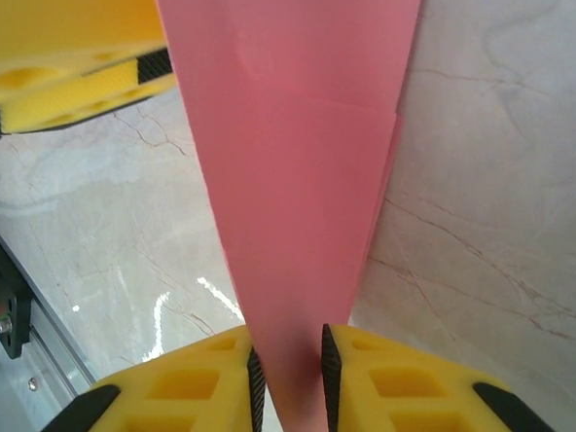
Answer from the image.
how far is the pink paper sheet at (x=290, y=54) away from the gripper tips
A rough figure will do.
Answer: Close to 7 cm.
